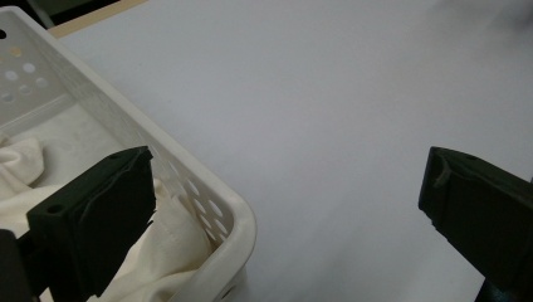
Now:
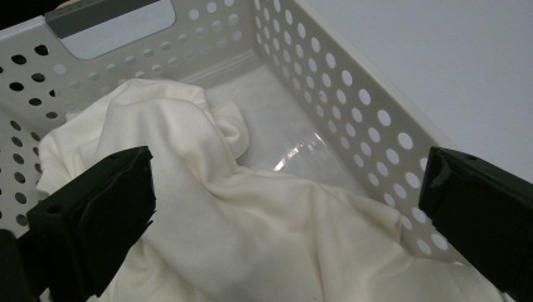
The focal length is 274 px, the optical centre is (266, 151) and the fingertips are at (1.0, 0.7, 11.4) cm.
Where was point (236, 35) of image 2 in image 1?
[41, 83]
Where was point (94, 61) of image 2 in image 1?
out of view
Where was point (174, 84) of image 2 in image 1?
out of view
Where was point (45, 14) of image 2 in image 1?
out of view
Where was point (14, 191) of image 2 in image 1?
out of view
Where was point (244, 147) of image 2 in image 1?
[37, 171]
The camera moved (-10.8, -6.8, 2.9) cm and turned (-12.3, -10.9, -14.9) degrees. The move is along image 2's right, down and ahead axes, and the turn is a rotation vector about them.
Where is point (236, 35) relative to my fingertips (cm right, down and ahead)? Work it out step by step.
In image 1: (41, 83)
Lens distortion: small
With the camera's turn undone = (41, 83) rotated by (12.3, 10.9, 14.9) degrees = (131, -20)
Shift in x = 131 - 236 = -105 px
Pixels from centre = 131 - 266 = -135 px
Depth = (focal length · move right - pixels from centre · move ahead) / shift = (274 · (-10.8) - (-135) · 2.9) / (-105) = (-2959.2 - (-391.5)) / (-105) = -2567.7 / (-105) = 24.5 cm
Right of the camera = (x - centre x) · depth / focal length = (236 - 266) · 24.5 / 274 = -2.7 cm
Down from the camera = (y - centre y) · depth / focal length = (35 - 151) · 24.5 / 274 = -10.4 cm
From the fingertips = (right, down, depth) - fingertips = (-2.7, -10.4, 24.5) - (1.0, 0.7, 11.4) = (-3.7, -11.1, 13.1) cm
Between the fingers? no
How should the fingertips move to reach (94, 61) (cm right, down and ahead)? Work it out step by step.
In image 1: out of view, so can't triangulate
Estimated depth ≈ 20.2 cm
Right of the camera = (x - centre x) · depth / focal length = (94 - 266) · 20.2 / 274 = -12.7 cm
Down from the camera = (y - centre y) · depth / focal length = (61 - 151) · 20.2 / 274 = -6.6 cm
From the fingertips = (right, down, depth) - fingertips = (-12.7, -6.6, 20.2) - (1.0, 0.7, 11.4) = (-13.7, -7.3, 8.8) cm
Between the fingers? no
